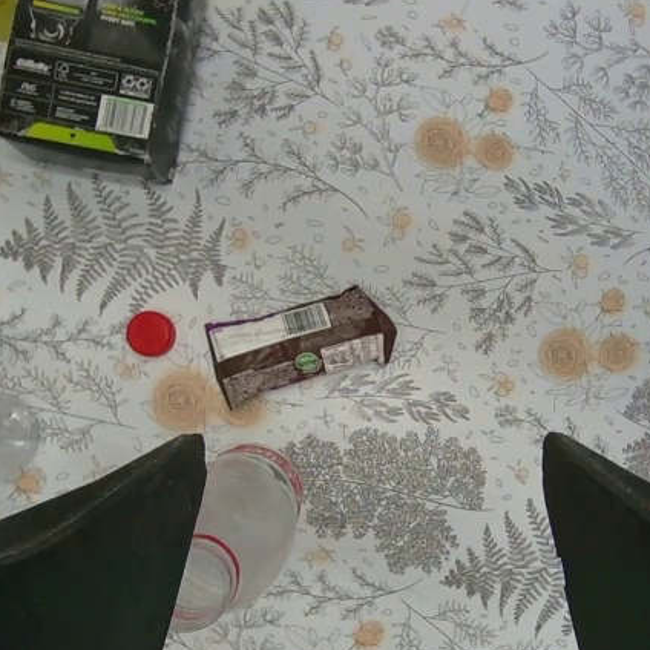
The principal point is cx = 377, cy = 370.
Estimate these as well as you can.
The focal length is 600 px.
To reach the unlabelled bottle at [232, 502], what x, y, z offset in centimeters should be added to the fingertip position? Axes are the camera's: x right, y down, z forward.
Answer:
(-5.6, 3.3, 9.0)
